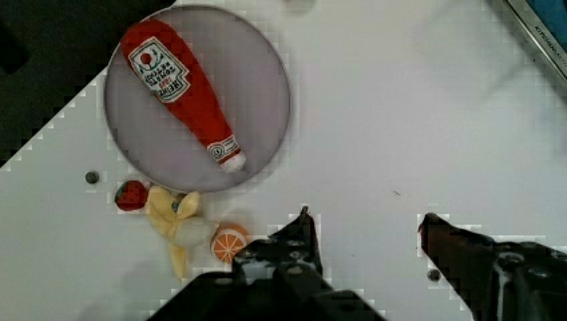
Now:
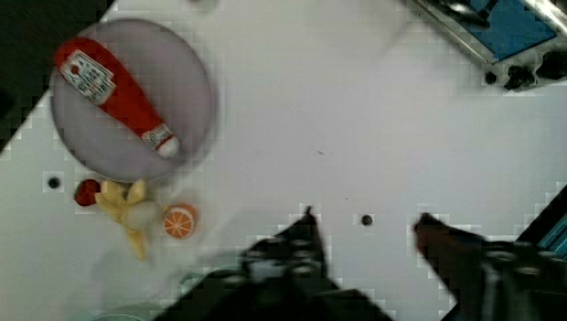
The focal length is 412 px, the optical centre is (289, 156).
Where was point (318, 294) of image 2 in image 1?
on the gripper
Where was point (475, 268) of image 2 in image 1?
on the gripper
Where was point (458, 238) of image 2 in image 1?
on the gripper
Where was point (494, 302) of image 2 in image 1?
on the gripper
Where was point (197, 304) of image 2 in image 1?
on the gripper
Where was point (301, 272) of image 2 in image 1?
on the gripper
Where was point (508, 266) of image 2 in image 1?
on the gripper
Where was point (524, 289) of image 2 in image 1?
on the gripper
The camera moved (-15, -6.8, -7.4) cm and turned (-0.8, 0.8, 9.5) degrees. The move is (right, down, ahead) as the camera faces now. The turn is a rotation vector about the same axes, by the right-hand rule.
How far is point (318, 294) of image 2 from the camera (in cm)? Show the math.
In image 1: it moves with the camera, so can't triangulate
Depth: about 9.2 cm
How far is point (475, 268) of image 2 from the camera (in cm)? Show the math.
In image 1: it moves with the camera, so can't triangulate
Depth: about 12.9 cm
